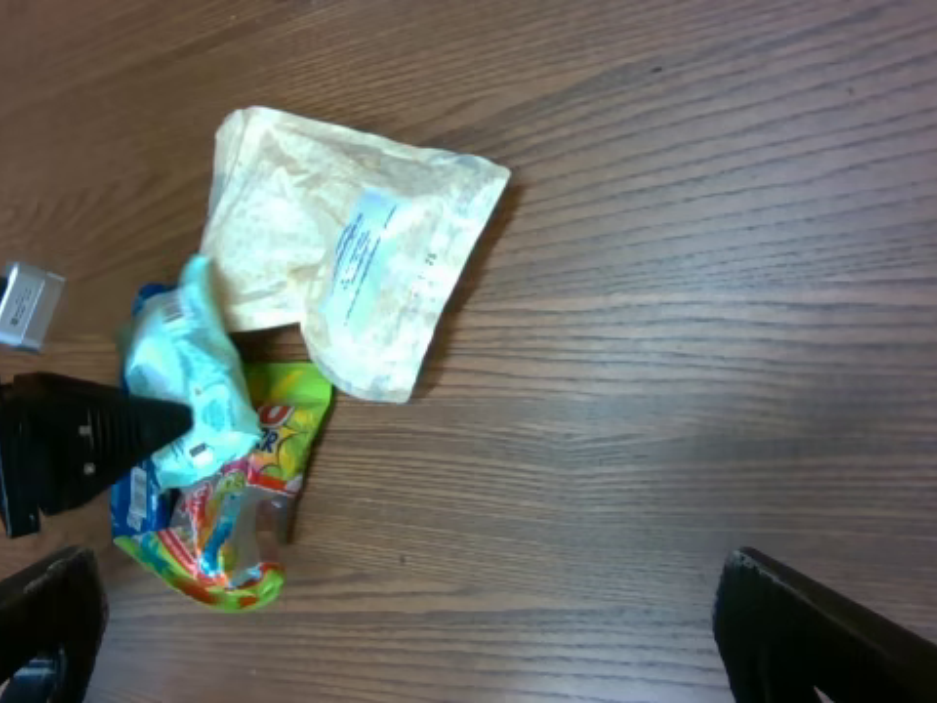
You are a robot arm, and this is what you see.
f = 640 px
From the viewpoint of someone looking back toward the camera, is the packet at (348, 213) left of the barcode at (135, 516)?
yes

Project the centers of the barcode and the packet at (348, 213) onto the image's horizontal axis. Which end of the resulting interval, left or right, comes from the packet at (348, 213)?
right

